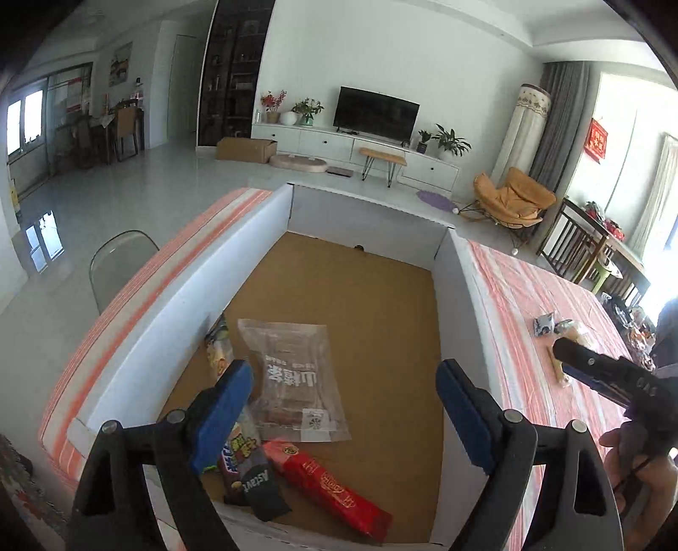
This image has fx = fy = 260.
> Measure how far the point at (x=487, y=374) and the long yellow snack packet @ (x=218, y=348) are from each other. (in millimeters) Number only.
245
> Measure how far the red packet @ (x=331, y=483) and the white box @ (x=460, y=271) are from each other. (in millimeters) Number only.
286
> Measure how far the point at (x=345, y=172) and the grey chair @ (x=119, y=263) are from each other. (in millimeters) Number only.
2432
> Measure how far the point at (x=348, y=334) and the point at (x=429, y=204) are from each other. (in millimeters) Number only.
2341
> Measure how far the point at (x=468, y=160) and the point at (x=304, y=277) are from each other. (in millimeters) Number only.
2967
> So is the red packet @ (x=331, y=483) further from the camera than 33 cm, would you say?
no
